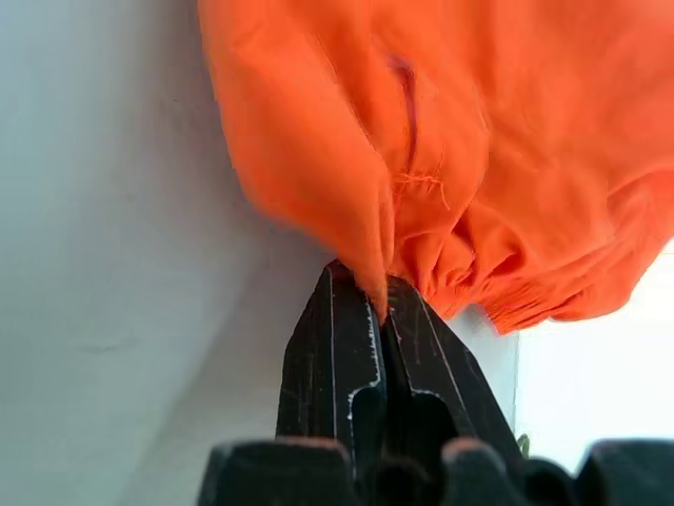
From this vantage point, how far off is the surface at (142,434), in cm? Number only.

8.1

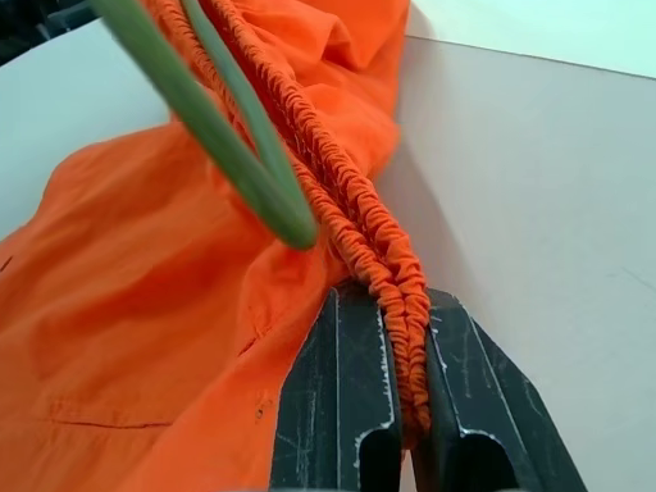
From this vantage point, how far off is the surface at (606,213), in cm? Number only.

20.6

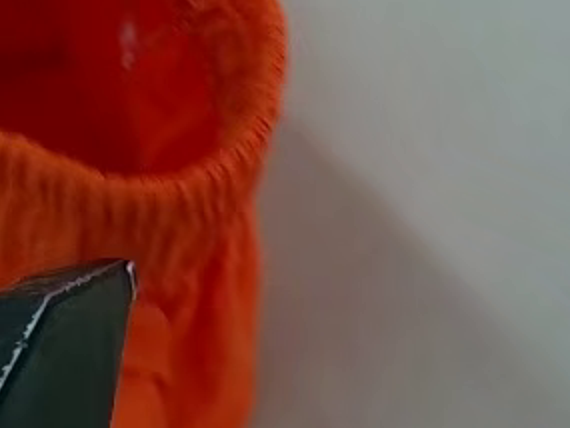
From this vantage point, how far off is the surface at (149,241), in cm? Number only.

12.2

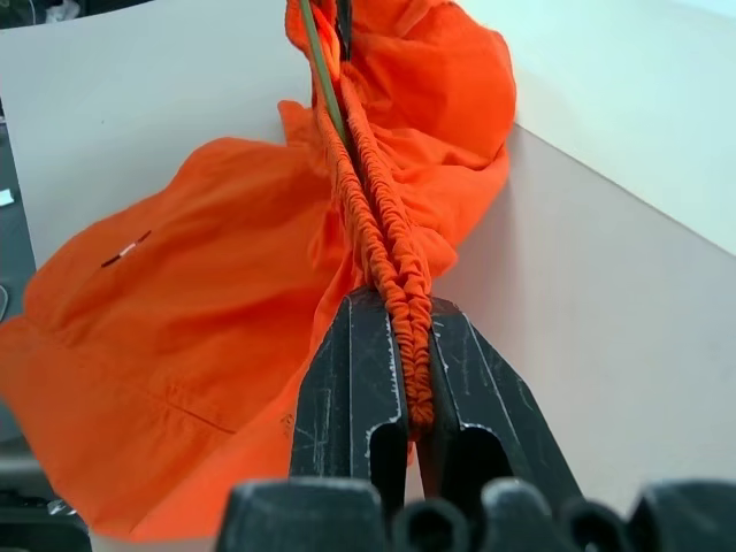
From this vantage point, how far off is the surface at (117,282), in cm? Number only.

25.9

